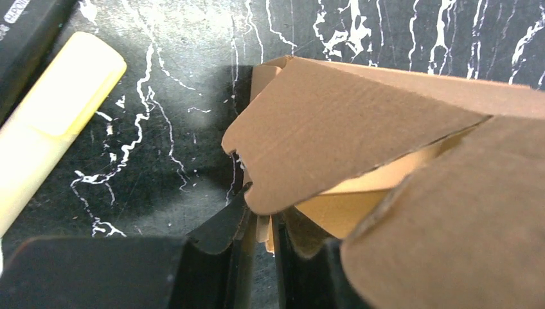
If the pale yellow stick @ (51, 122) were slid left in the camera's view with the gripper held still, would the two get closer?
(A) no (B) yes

(A) no

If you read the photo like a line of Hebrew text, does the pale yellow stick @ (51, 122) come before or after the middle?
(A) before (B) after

(B) after

